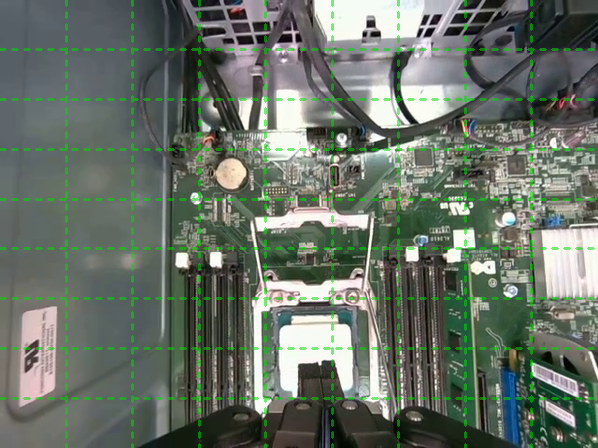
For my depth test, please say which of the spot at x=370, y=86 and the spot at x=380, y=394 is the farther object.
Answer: The spot at x=370, y=86.
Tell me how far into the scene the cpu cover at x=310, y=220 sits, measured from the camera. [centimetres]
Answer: 23.0 centimeters.
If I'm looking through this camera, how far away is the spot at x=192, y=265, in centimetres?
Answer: 22.5 centimeters.
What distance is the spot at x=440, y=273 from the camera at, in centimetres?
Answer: 22.2 centimeters.
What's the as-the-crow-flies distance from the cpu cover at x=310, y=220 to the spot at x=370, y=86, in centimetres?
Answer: 10.6 centimeters.
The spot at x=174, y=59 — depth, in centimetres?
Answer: 25.0 centimeters.
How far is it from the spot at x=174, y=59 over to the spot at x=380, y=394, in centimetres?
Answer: 25.5 centimeters.
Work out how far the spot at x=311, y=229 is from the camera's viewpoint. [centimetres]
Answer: 23.3 centimeters.
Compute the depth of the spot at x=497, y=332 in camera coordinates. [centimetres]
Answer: 22.4 centimeters.
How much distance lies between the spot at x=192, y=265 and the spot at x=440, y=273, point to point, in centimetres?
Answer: 15.0 centimeters.
